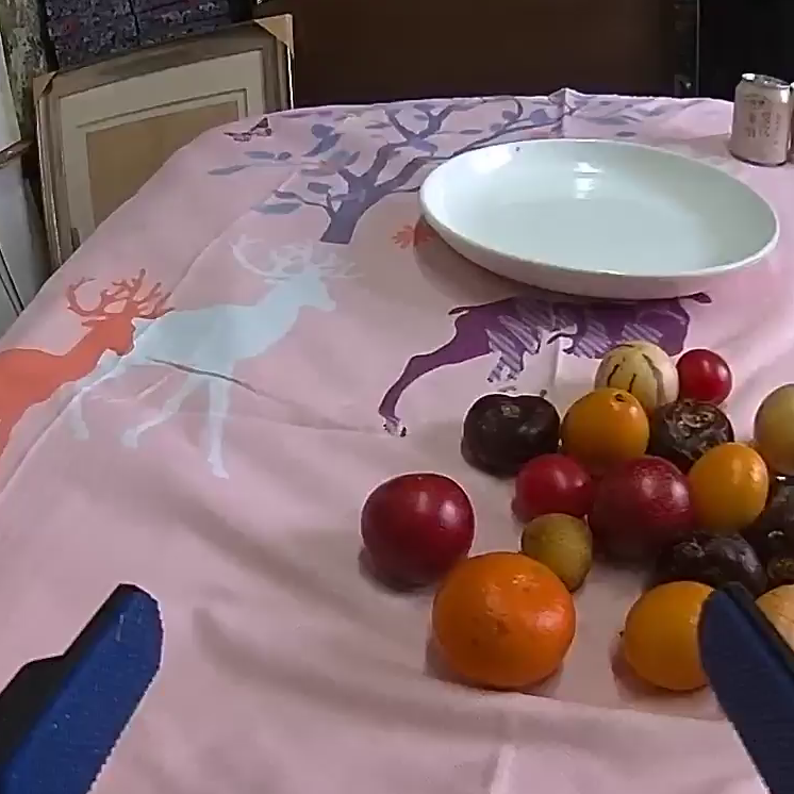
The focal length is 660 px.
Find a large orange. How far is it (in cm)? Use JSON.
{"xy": [499, 609], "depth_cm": 18.8}
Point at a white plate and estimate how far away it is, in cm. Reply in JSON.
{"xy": [606, 219], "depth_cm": 46.4}
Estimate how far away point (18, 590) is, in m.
0.228
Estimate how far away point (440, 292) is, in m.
0.404
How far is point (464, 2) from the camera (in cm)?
117.0
